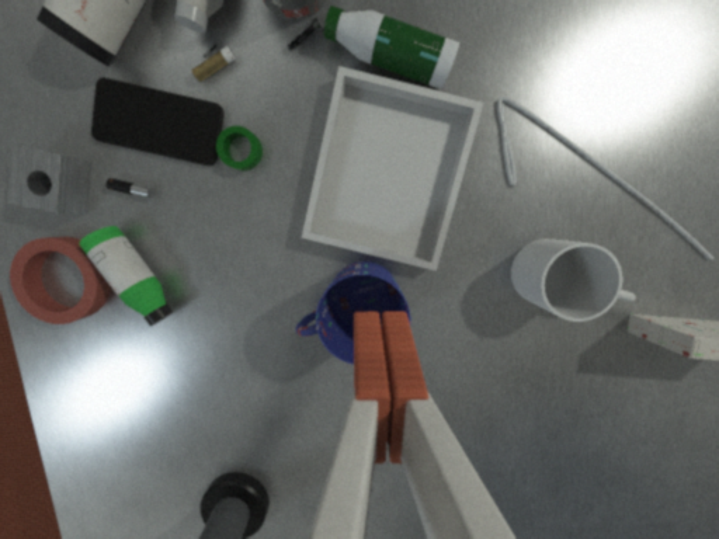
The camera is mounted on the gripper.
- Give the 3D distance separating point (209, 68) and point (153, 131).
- Roughly 9.9 centimetres.
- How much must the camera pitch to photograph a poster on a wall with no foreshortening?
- Roughly 81°.
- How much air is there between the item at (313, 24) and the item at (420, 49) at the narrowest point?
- Roughly 1.0 centimetres.
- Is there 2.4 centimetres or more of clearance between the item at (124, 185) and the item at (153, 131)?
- Yes.
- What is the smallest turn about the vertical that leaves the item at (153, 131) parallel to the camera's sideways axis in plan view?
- Roughly 13°.
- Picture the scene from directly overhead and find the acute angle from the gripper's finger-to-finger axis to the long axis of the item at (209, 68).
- Roughly 30°.
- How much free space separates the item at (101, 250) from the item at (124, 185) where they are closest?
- Roughly 4.1 centimetres.
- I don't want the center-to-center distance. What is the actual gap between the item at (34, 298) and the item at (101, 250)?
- Roughly 0.7 centimetres.
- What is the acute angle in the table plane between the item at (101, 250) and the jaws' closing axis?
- Roughly 56°.
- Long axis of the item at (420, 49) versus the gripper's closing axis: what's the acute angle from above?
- Roughly 19°.
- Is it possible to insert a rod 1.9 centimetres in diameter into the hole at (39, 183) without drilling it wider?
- Yes.
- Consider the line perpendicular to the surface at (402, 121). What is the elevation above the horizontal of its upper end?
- Roughly 90°.
